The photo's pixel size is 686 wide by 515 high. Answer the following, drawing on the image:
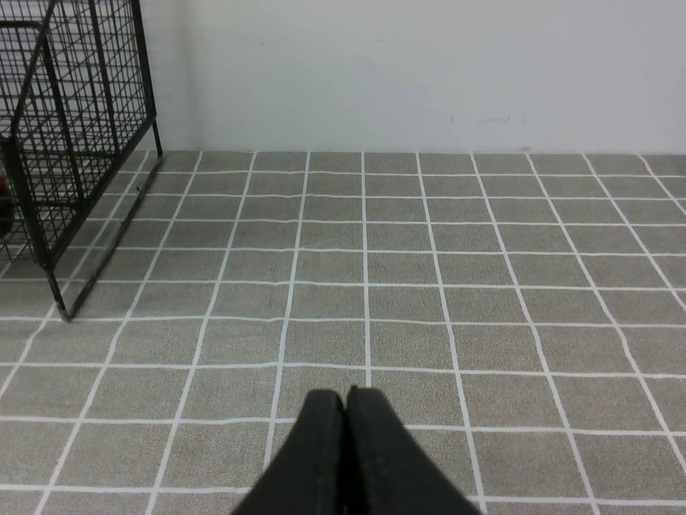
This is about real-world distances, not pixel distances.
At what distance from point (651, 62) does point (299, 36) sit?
0.284m

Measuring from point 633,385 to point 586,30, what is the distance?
303 millimetres

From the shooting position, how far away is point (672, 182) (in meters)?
0.539

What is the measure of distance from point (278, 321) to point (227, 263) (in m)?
0.070

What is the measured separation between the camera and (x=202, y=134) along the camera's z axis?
0.570 metres

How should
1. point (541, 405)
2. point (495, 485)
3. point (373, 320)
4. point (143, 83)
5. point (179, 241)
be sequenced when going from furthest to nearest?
point (143, 83) > point (179, 241) > point (373, 320) > point (541, 405) > point (495, 485)

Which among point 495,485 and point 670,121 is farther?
point 670,121

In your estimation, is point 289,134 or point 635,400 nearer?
point 635,400

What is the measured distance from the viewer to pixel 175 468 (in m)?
0.291

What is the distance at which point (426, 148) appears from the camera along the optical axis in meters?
0.581

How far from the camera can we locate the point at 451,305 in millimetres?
401

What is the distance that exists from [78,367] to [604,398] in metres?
0.276

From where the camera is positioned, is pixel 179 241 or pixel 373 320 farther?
pixel 179 241

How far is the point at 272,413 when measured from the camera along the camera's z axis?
12.64 inches

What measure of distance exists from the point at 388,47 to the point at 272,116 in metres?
0.113

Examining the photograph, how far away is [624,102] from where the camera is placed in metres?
0.558

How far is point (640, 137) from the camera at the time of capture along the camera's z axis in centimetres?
57.7

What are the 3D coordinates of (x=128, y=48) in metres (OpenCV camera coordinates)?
(-0.170, -0.165, 0.507)

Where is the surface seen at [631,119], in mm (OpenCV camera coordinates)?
(244, -117, 567)

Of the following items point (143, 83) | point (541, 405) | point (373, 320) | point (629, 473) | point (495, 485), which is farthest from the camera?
point (143, 83)

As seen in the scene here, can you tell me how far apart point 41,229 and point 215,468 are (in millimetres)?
160

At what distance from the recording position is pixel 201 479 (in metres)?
0.287

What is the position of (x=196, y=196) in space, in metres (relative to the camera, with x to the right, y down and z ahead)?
(-0.114, -0.048, 0.500)
